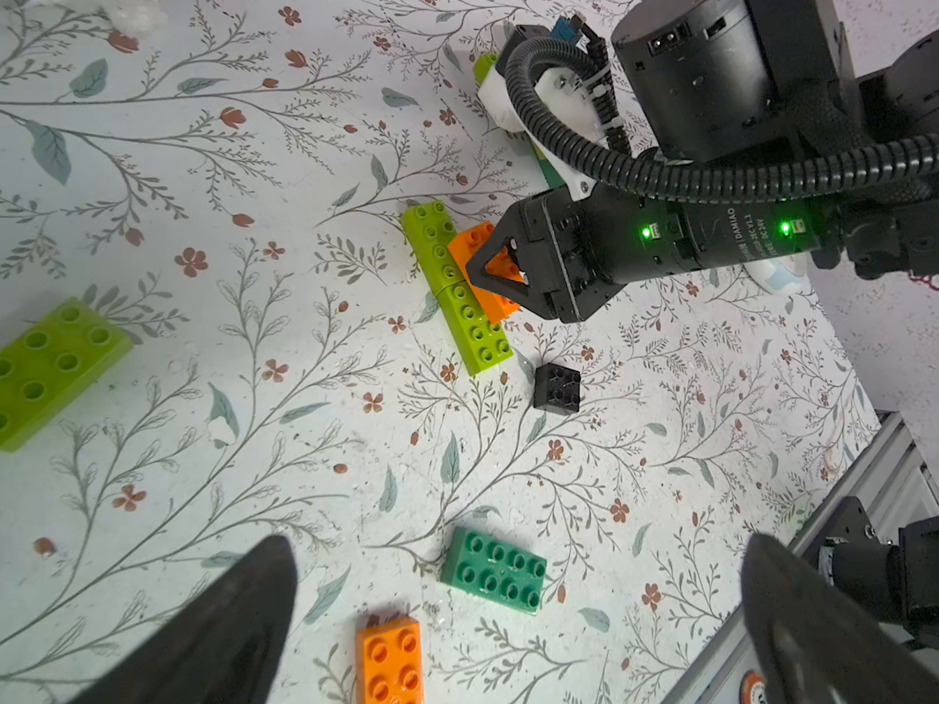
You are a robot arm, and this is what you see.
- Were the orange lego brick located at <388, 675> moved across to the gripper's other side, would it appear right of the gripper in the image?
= yes
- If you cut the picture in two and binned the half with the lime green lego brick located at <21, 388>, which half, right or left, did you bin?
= left
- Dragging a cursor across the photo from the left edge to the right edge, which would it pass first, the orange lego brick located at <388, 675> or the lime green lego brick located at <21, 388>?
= the lime green lego brick
